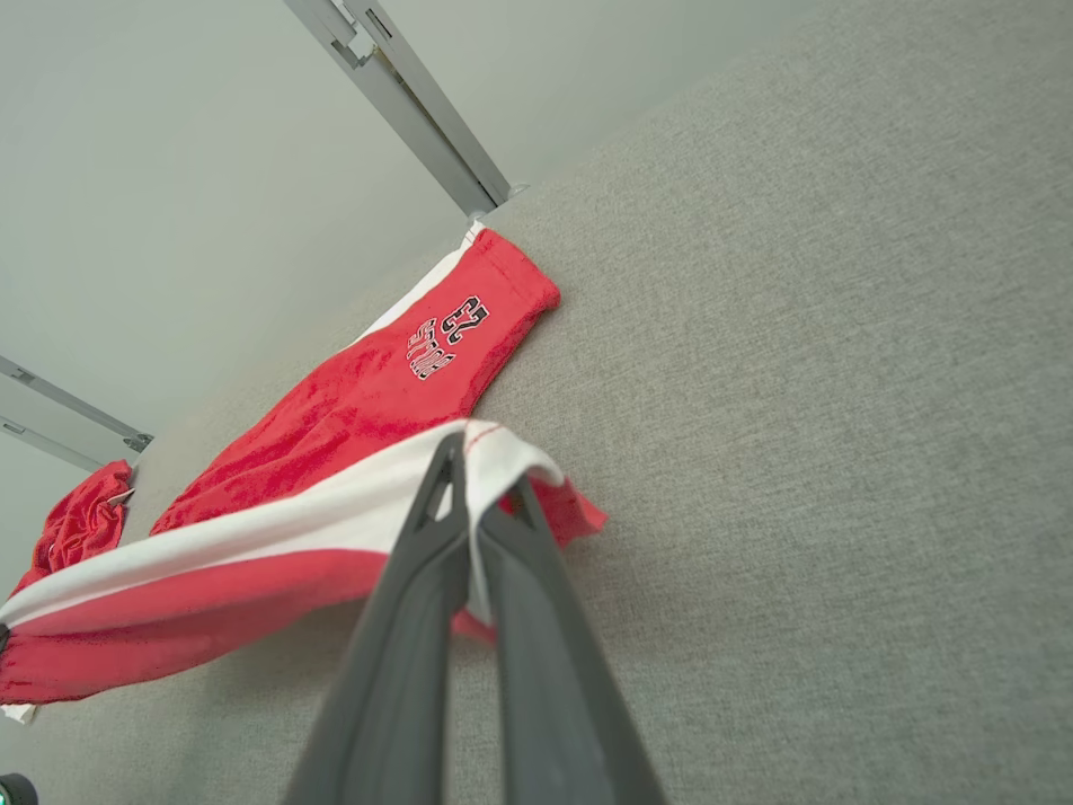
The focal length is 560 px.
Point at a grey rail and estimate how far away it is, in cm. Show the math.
Position in the image: (410, 100)
Edges: (379, 113), (430, 71)
Size in the image = sqrt((430 - 379)**2 + (113 - 71)**2) = 66 px
Real size ~ 7.9 cm
Distance = focal length * real size / size in the image = 560 * 7.9 / 66 = 67.0 cm
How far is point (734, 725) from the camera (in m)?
0.168
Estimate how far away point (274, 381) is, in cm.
52.8
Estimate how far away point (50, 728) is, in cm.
46.4
